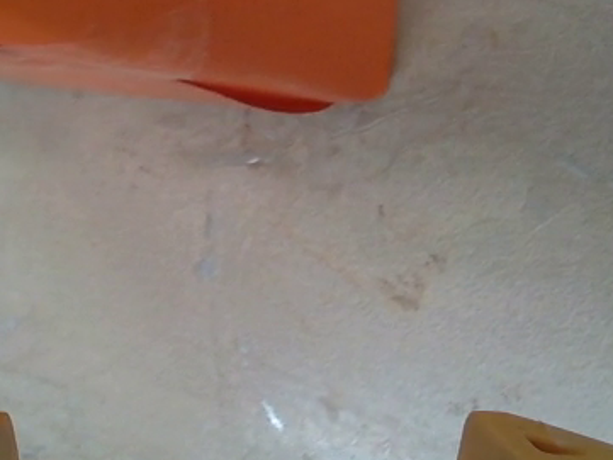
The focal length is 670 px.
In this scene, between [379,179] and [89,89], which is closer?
[379,179]

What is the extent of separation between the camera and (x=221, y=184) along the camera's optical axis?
0.182 meters

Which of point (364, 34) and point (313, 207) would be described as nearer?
point (364, 34)

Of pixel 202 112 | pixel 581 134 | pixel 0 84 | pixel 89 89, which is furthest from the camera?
pixel 0 84

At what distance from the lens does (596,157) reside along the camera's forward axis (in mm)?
138

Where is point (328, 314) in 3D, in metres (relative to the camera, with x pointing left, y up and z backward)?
(-0.005, -0.021, -0.170)

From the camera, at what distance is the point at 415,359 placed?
16.0 centimetres

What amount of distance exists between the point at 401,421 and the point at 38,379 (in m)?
0.133

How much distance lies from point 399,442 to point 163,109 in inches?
4.28

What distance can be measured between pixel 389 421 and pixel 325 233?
48 mm

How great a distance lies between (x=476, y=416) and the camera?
9.4 cm

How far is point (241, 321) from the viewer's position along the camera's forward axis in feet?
0.600

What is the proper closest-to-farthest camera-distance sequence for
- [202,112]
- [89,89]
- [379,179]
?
[379,179], [202,112], [89,89]

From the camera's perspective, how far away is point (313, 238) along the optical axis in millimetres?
170

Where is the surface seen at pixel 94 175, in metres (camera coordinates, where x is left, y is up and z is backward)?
(0.067, 0.017, -0.205)

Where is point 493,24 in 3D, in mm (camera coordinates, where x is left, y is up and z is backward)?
(-39, 43, -144)

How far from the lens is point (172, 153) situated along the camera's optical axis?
0.621 feet

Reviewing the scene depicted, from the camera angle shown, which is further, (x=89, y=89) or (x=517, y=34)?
(x=89, y=89)

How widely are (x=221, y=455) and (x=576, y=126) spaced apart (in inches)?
4.99

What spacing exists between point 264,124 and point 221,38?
0.231 feet

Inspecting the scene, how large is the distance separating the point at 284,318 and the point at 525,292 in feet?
0.198

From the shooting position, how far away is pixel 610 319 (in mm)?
140

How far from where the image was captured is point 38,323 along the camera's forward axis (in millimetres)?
225
